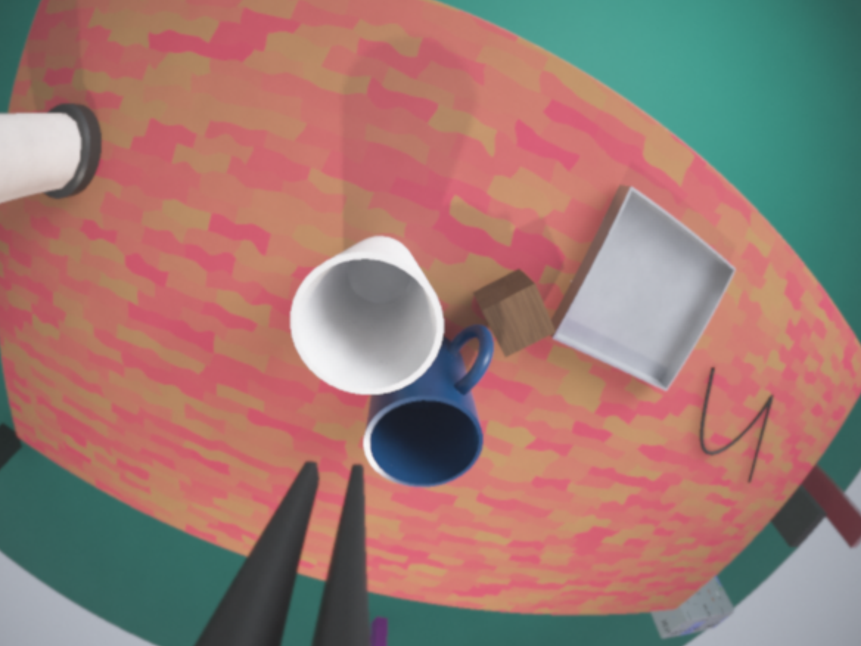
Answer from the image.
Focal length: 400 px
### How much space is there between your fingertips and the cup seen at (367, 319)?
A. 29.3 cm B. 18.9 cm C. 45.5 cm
B.

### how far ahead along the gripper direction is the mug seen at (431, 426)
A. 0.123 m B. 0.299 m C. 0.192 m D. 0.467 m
C.

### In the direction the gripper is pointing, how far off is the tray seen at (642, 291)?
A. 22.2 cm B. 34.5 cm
A.

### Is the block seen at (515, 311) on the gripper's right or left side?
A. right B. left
A.

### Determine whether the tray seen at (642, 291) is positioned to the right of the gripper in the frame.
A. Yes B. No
A.

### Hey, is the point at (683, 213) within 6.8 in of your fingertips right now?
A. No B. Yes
A.

